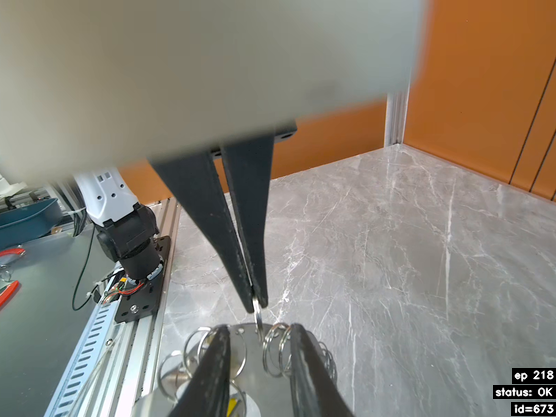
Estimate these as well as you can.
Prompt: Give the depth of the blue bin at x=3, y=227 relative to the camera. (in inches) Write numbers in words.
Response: twenty-three inches

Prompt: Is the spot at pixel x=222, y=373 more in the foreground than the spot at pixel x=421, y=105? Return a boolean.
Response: true

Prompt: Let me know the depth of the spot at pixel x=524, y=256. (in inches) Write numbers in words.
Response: fifteen inches

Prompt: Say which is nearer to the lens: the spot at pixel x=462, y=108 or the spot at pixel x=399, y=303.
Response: the spot at pixel x=399, y=303

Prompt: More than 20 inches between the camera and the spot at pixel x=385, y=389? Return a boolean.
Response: false

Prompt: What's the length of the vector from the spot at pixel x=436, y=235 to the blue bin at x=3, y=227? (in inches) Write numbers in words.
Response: forty-one inches

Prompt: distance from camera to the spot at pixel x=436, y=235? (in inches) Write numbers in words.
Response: seventeen inches

